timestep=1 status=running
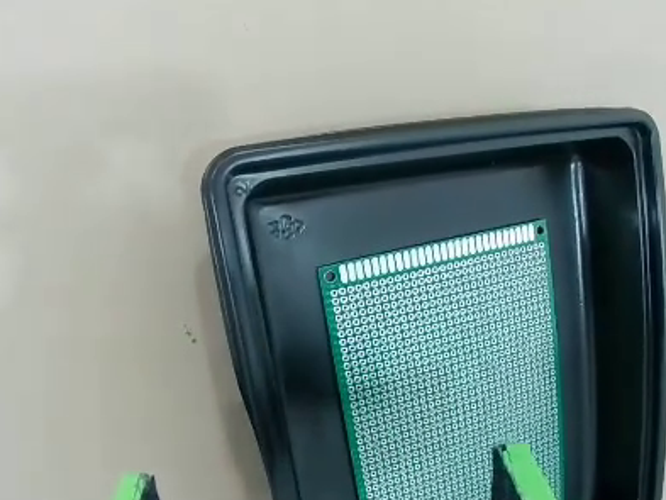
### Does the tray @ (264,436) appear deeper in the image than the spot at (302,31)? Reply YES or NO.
NO

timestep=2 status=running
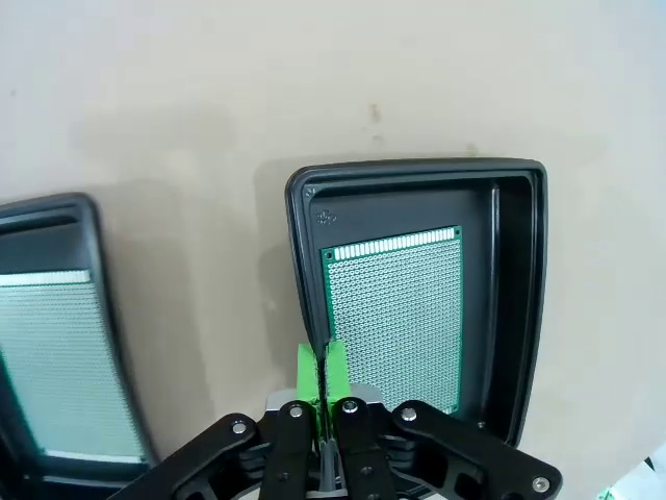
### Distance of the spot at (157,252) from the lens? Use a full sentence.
From the lens, the spot at (157,252) is about 163 mm away.

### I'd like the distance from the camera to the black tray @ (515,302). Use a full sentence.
In camera coordinates, the black tray @ (515,302) has a depth of 184 mm.

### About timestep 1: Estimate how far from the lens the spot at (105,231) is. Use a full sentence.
The distance between the lens and the spot at (105,231) is 155 mm.

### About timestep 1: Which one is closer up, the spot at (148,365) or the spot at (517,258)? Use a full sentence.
Comparing how far the spot at (148,365) and the spot at (517,258) are from the camera, the nearer is the spot at (148,365).

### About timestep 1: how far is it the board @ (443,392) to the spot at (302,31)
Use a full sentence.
The real-world distance between the board @ (443,392) and the spot at (302,31) is approximately 118 mm.

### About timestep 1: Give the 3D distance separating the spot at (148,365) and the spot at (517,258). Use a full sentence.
As the crow flies, the spot at (148,365) to the spot at (517,258) is 118 mm.

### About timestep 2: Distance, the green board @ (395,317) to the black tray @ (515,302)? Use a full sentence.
The green board @ (395,317) and the black tray @ (515,302) sit about 68 mm from each other.

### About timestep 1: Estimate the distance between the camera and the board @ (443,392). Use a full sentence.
The range from the camera to the board @ (443,392) is 189 mm.

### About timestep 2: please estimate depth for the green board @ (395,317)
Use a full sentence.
The estimated depth of the green board @ (395,317) from the camera is 174 mm.

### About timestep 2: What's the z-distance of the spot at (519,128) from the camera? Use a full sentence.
Relative to the camera, the spot at (519,128) sits at a depth of 196 mm.

